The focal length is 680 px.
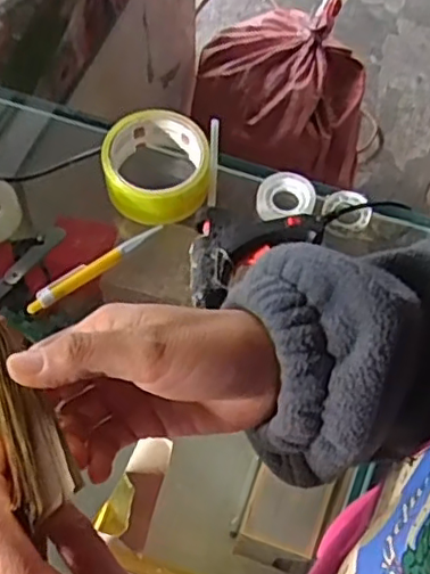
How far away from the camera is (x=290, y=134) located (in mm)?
1311

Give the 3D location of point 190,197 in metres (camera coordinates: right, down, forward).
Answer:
(-0.022, -0.071, 0.601)

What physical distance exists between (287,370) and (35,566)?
0.13 m

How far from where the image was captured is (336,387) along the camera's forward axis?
0.28 metres

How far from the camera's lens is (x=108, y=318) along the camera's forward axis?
0.31 m

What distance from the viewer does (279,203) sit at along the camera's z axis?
2.049ft

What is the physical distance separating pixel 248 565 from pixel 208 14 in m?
1.55

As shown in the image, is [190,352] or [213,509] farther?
[213,509]

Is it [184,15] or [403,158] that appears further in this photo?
[403,158]

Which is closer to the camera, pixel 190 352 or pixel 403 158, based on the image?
pixel 190 352

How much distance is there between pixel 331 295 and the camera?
11.61 inches

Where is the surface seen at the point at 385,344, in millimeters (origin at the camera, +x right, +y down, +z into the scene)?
(67, 24, 276)

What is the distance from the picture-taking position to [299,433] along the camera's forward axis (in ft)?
0.96

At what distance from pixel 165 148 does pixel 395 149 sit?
1.20m

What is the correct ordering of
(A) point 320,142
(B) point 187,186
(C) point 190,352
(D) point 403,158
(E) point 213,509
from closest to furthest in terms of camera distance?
(C) point 190,352 < (B) point 187,186 < (E) point 213,509 < (A) point 320,142 < (D) point 403,158

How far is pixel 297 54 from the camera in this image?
1357 mm

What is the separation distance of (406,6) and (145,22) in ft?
2.94

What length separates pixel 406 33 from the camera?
1867mm

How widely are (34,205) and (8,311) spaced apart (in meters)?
0.17

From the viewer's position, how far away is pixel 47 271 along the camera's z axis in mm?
781

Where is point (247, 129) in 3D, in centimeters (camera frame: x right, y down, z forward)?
(5.4, -27.5, 134.1)

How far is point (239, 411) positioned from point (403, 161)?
1.50m

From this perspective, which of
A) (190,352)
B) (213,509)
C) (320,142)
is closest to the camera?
(190,352)
